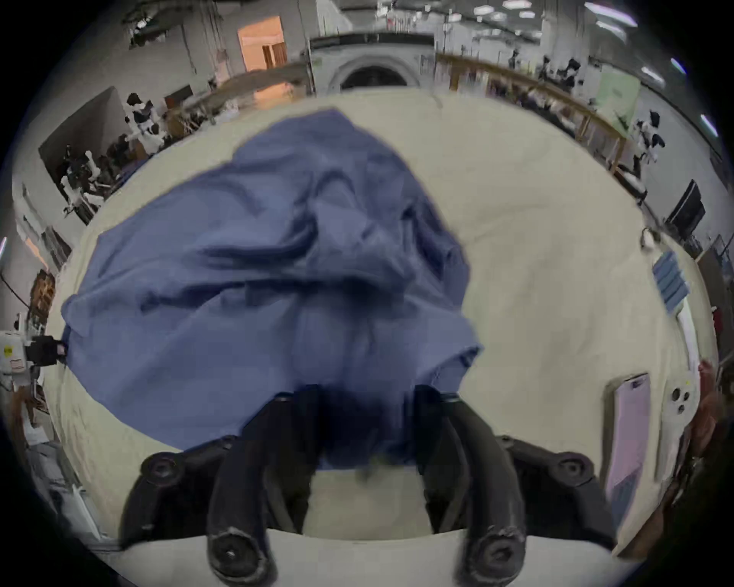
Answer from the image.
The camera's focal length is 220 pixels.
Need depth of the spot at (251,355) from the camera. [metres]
0.17 metres
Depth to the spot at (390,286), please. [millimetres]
180 millimetres
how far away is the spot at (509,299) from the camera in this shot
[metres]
0.13 metres
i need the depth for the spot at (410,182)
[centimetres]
22 centimetres
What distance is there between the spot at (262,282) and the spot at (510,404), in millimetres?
220 millimetres
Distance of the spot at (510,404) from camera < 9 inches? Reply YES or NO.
YES
